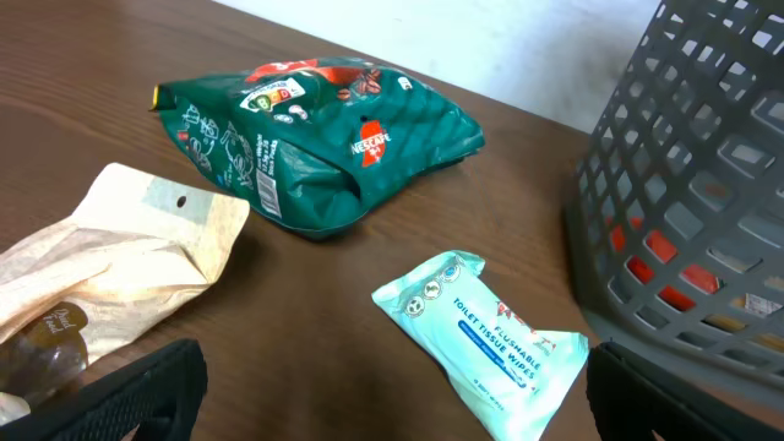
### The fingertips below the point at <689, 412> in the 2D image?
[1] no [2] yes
1

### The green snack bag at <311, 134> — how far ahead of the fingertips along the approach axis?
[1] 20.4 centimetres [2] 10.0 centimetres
1

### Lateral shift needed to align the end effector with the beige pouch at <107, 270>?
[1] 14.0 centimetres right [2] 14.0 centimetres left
2

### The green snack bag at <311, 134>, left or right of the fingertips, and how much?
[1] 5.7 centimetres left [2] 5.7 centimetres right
1

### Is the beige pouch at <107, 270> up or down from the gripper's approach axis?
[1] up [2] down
2

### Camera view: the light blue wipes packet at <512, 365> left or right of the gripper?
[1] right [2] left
1

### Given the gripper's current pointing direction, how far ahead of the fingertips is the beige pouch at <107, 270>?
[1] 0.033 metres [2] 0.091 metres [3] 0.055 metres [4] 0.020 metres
2

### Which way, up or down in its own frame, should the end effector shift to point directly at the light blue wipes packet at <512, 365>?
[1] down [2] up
1

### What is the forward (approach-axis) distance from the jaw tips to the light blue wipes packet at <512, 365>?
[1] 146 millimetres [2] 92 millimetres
2

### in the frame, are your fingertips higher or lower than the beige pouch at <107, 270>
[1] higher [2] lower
2

